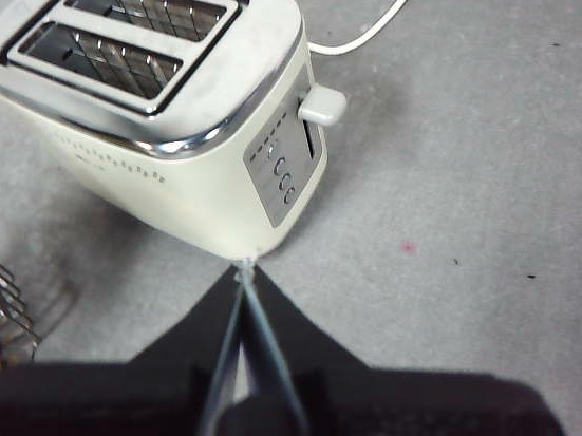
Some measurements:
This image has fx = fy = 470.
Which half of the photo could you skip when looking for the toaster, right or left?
Right
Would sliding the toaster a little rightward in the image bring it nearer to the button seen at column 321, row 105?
Yes
